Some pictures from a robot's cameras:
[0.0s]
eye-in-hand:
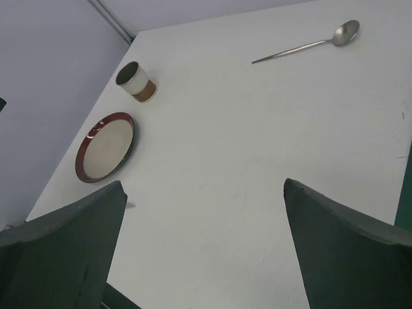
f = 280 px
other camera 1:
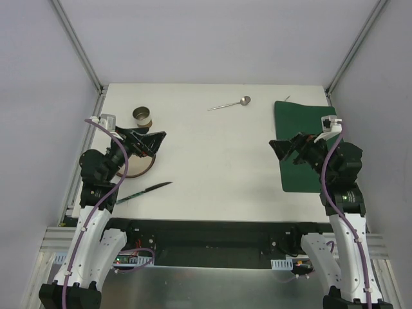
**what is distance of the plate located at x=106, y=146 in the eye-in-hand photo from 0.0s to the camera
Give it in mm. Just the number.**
713

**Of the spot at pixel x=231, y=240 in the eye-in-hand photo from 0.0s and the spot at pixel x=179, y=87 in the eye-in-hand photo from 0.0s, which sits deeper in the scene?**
spot at pixel x=179, y=87 in the eye-in-hand photo from 0.0s

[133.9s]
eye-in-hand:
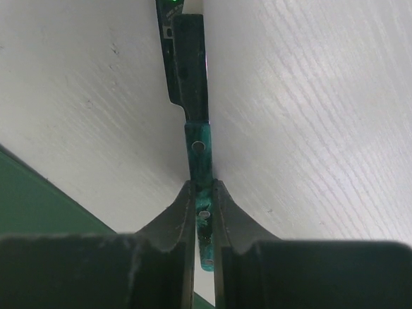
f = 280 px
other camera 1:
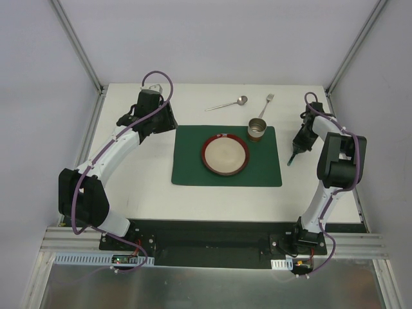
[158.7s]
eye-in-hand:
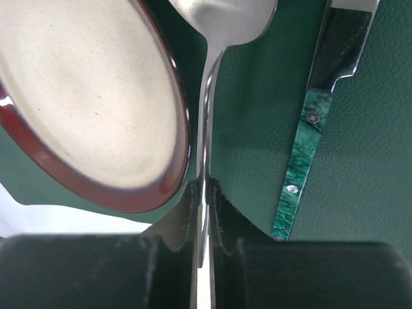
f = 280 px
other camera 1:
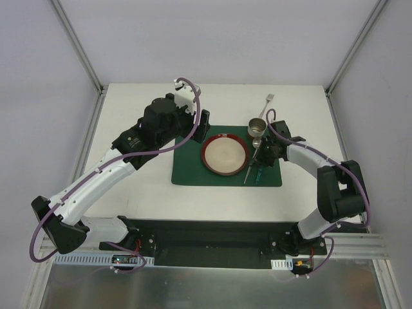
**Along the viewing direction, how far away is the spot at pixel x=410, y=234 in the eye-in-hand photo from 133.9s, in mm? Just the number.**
173

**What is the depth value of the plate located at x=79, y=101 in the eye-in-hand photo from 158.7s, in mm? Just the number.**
195

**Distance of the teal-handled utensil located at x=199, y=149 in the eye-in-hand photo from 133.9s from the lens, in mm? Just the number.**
126

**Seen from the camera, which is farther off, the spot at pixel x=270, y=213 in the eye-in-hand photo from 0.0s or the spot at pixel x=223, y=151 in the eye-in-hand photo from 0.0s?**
spot at pixel x=223, y=151 in the eye-in-hand photo from 0.0s

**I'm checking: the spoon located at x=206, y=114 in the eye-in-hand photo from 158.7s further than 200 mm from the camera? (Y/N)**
N

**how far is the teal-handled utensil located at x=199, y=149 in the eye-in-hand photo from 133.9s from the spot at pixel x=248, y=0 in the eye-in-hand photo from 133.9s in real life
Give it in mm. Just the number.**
63

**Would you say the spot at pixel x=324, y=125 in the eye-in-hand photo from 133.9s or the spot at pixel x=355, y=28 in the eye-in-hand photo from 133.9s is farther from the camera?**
spot at pixel x=324, y=125 in the eye-in-hand photo from 133.9s

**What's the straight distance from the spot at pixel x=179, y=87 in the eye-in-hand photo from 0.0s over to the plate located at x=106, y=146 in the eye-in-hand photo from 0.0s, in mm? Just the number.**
243

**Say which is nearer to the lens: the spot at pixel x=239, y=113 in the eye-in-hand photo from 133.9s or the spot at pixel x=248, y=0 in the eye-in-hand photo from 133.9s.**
spot at pixel x=248, y=0 in the eye-in-hand photo from 133.9s

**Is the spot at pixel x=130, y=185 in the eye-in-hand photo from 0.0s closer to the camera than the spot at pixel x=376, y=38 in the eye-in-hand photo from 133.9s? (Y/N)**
N

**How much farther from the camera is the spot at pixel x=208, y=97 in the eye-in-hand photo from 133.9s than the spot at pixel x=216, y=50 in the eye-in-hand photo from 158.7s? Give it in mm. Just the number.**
28

